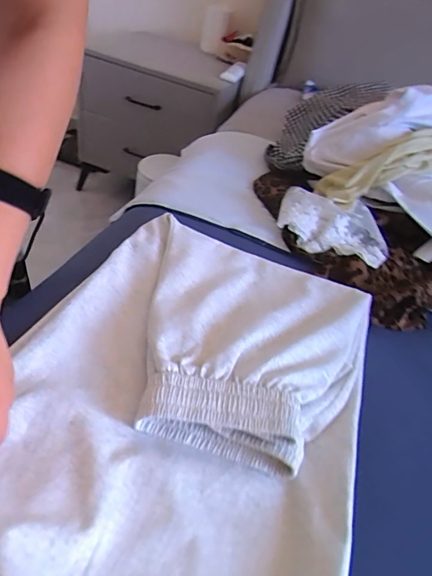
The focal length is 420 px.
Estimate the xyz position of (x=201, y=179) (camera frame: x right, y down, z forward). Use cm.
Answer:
(-2.7, -19.9, 77.3)

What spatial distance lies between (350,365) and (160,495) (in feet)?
0.782

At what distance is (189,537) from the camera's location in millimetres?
317

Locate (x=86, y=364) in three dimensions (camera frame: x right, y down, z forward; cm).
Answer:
(-13.0, 7.6, 42.2)

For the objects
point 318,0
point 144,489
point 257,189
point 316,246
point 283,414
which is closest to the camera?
point 144,489

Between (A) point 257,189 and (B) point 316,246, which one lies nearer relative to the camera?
(B) point 316,246

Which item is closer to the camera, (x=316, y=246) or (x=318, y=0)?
(x=316, y=246)

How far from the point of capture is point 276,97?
95.4cm

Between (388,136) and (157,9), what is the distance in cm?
83.1

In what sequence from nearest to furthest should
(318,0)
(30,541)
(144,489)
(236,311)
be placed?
(30,541) < (144,489) < (236,311) < (318,0)

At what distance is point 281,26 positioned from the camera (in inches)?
39.84

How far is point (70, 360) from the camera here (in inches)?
16.36

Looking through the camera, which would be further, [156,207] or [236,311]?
[156,207]

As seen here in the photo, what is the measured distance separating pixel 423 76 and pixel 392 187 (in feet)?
0.538

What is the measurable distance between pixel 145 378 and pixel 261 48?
0.959 meters

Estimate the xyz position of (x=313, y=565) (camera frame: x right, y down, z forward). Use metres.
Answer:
(0.071, 0.203, 0.308)

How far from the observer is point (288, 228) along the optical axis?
619 millimetres

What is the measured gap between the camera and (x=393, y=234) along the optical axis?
2.130 feet

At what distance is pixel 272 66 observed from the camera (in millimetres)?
1075

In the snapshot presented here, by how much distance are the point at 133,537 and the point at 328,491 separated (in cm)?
15.9

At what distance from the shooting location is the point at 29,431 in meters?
0.355

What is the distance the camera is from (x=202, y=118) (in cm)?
106.0

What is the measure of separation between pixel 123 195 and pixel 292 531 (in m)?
1.171
